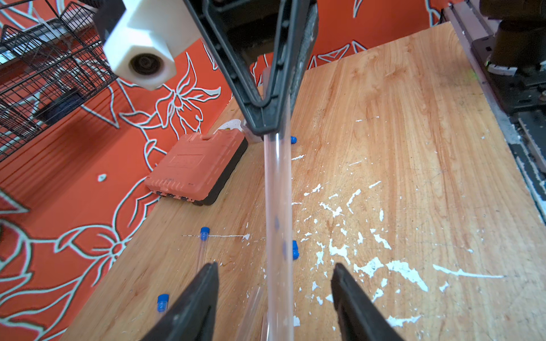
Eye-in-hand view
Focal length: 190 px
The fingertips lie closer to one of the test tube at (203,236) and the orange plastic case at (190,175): the test tube.
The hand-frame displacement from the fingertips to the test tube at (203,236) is 14 cm to the left, 19 cm down and 21 cm forward.
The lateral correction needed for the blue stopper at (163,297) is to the left.
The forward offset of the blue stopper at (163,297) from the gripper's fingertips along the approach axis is 13 cm.
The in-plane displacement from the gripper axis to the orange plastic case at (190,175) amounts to 20 cm to the left and 13 cm down.
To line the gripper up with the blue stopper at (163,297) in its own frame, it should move 19 cm to the left and 24 cm down.
